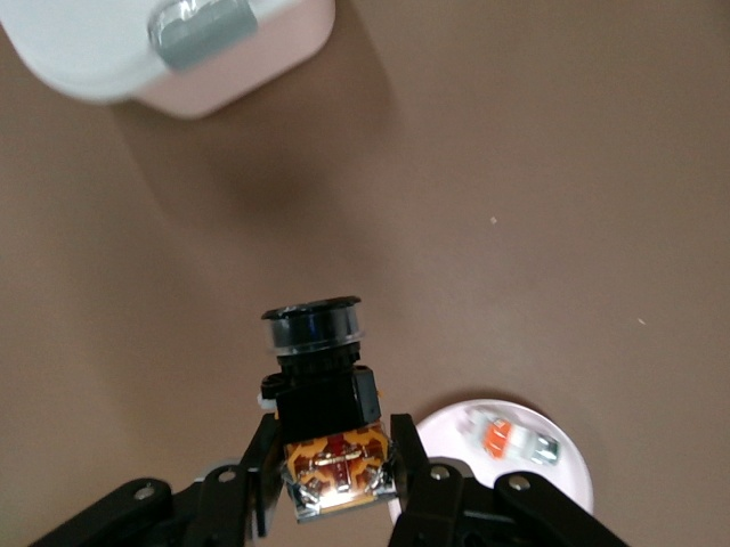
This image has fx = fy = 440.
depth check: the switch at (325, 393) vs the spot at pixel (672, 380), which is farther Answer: the spot at pixel (672, 380)
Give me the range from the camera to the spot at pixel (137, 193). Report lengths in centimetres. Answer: roughly 44.0cm
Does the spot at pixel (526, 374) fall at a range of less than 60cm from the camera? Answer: yes
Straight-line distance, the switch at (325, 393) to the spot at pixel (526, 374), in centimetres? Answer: roughly 33.5cm
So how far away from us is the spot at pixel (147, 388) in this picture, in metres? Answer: roughly 0.447m
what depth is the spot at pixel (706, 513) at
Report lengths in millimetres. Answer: roughly 413mm
